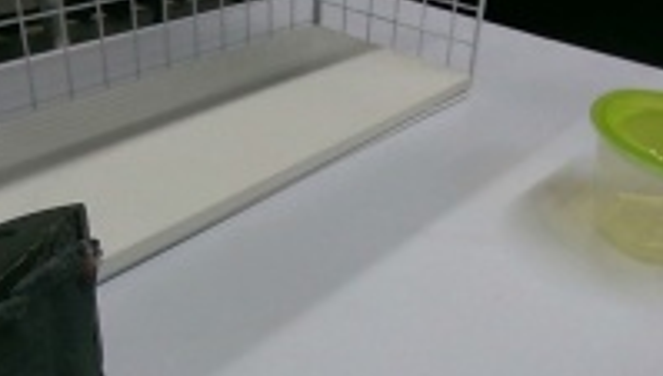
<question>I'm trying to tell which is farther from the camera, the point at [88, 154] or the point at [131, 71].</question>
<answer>point at [131, 71]</answer>
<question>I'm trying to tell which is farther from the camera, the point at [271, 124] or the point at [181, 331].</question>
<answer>point at [271, 124]</answer>
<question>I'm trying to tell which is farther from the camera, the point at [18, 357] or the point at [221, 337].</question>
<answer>point at [221, 337]</answer>
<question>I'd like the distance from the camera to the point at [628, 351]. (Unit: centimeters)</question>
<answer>30.7</answer>
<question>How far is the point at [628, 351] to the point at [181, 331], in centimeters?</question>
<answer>19.2</answer>
